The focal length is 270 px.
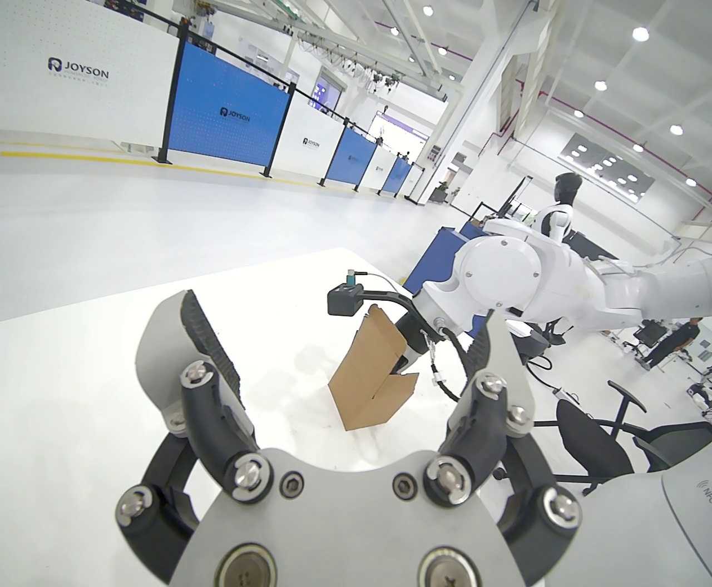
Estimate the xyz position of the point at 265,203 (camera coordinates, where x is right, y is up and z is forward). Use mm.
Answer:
(-860, 1024, 2800)

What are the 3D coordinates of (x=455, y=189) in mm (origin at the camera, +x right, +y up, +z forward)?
(2772, 2819, 6669)

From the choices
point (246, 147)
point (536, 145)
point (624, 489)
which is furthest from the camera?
point (536, 145)

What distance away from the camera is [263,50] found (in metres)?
4.48

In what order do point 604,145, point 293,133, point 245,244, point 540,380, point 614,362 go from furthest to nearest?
point 604,145 → point 614,362 → point 293,133 → point 540,380 → point 245,244

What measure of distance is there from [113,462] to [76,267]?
1447 millimetres

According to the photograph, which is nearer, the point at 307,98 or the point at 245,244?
the point at 245,244

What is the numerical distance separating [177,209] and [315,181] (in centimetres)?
307.9

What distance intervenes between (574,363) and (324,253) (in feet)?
12.75

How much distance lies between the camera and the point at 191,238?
1763mm

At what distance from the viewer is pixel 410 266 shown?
3.34 metres

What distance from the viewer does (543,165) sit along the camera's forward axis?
18.808ft

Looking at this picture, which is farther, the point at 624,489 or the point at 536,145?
the point at 536,145

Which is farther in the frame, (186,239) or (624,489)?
(186,239)

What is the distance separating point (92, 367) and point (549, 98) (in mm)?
7838

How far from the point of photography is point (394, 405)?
377 millimetres

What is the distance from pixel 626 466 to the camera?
1.12 meters

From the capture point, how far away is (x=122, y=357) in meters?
0.31

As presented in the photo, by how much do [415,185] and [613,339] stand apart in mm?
5051

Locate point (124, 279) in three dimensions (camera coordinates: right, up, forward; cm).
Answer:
(-109.1, 10.2, 126.4)

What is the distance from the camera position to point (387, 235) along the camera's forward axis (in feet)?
13.09

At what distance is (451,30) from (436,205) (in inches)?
131.63

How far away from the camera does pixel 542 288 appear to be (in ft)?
0.92
